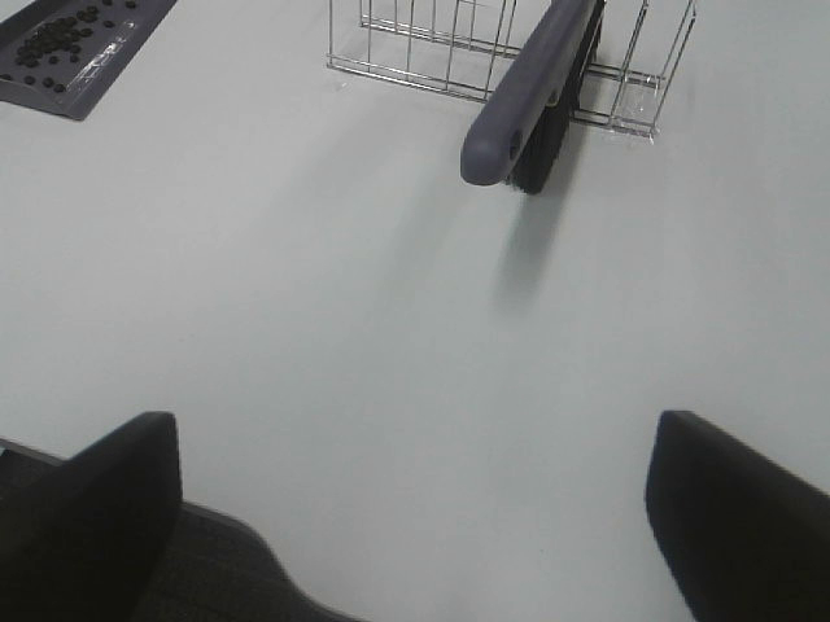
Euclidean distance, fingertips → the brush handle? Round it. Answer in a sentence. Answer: I estimate 30cm.
